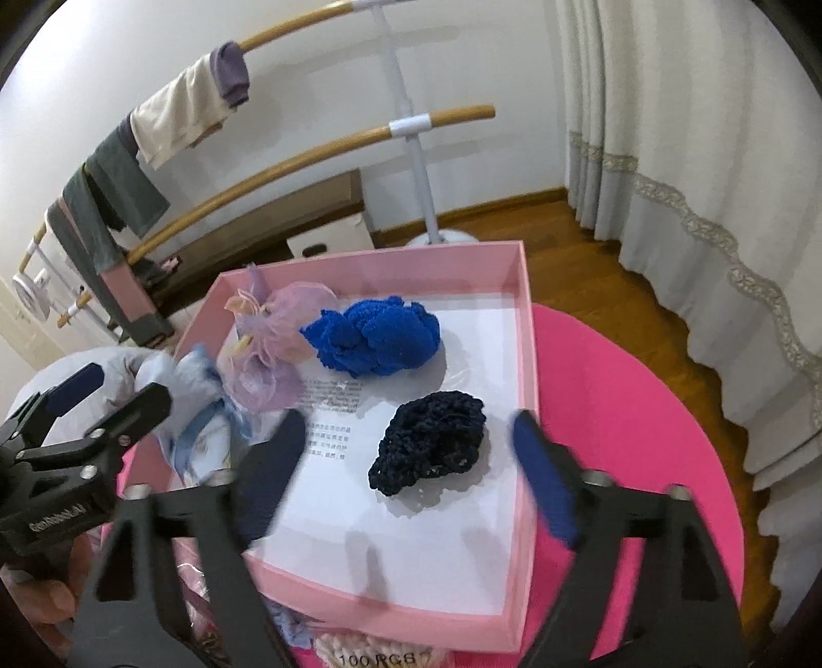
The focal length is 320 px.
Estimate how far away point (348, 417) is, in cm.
21.0
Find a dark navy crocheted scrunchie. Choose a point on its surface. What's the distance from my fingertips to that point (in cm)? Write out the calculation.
Where the fingertips would meet: pixel (409, 422), depth ≈ 12.9 cm
Dark navy crocheted scrunchie: pixel (432, 437), depth ≈ 16.1 cm
Forward = object depth - fingertip depth = 16.1 - 12.9 = 3.2 cm
Right of the fingertips ≈ 1.2 cm
Down from the fingertips ≈ 1.7 cm
Distance = √(forward² + right² + down²) = √(3.2² + 1.2² + 1.7²) = 3.8 cm
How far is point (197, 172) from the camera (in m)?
1.044
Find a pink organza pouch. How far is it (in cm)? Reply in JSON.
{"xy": [261, 374], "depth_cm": 21.0}
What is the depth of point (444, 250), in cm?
22.7
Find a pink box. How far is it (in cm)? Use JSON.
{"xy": [455, 270], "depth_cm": 23.8}
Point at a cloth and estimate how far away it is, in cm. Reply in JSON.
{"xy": [192, 107], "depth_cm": 62.8}
